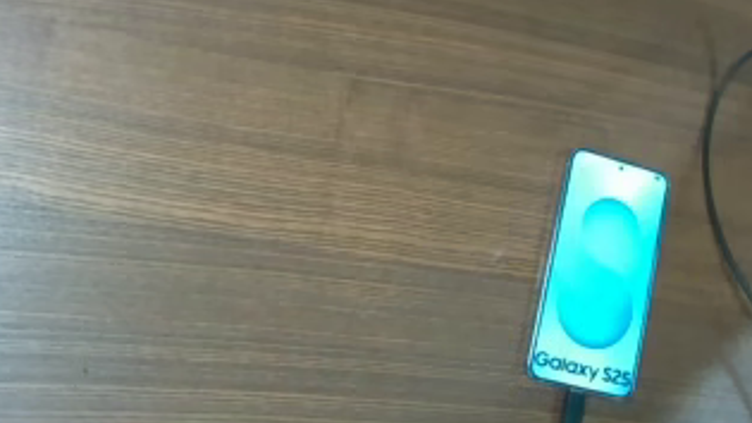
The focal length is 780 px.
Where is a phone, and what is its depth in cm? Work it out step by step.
Position in the image: (600, 276)
Edges: (579, 387), (620, 162)
Size in pixels = sqrt((620 - 579)^2 + (387 - 162)^2) = 229 px
True size ≈ 14.3 cm
Depth = focal length * true size / size in pixels = 780 * 14.3 / 229 = 48.7 cm
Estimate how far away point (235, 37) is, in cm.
44.6
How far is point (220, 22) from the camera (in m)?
0.44
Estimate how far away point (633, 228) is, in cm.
49.2
